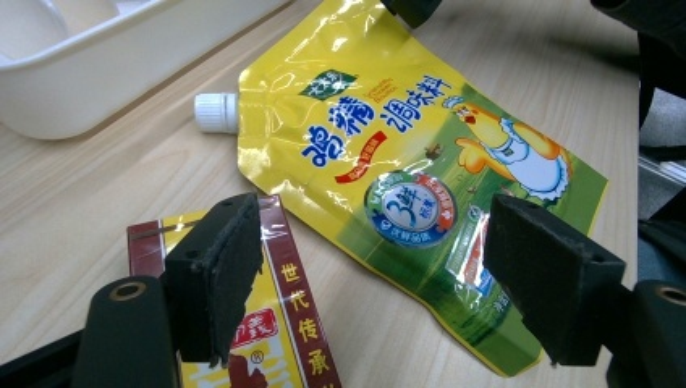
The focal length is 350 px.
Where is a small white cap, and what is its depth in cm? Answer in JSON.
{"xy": [215, 104], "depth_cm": 17.8}
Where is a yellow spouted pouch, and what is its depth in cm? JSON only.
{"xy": [384, 149], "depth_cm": 17.9}
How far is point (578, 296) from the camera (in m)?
0.068
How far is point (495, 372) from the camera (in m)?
0.148
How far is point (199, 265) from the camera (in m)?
0.064
